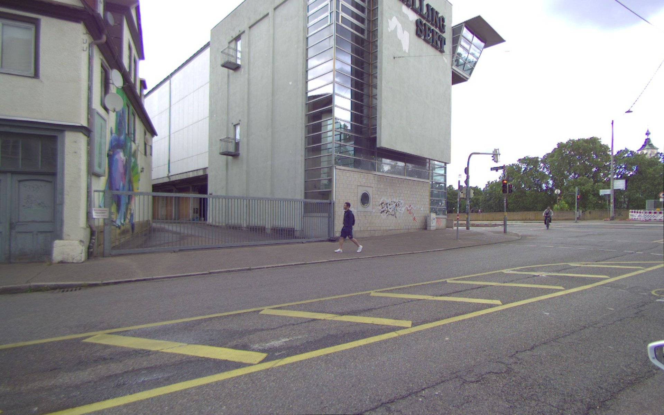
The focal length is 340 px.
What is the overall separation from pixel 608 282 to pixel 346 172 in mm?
12886

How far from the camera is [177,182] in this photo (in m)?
42.4

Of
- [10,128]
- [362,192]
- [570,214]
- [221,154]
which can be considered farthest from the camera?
[570,214]

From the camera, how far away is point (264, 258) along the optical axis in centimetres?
1049

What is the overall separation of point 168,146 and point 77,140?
3149 cm

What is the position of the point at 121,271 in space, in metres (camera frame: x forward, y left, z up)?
(8.19, 5.13, -1.43)

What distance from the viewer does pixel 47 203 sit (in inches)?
370

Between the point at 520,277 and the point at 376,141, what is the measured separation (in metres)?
12.6

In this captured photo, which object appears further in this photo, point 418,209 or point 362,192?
point 418,209

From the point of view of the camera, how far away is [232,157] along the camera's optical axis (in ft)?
81.2

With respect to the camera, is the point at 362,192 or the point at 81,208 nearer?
the point at 81,208

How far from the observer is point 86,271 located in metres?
8.07

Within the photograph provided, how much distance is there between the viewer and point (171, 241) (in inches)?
558

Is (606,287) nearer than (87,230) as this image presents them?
Yes

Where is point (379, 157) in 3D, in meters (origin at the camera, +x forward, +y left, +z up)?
(20.64, -2.75, 3.05)

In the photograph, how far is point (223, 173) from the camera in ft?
83.8

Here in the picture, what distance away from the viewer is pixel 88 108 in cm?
1006

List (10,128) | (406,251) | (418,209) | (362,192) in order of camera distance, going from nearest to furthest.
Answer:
(10,128)
(406,251)
(362,192)
(418,209)

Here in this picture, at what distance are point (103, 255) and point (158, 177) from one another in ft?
111

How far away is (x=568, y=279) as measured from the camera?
7.05 meters

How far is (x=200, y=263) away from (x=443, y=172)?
20.7 meters

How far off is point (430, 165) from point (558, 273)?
17.5 meters

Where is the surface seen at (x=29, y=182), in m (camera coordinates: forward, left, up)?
(9.25, 8.29, 0.71)
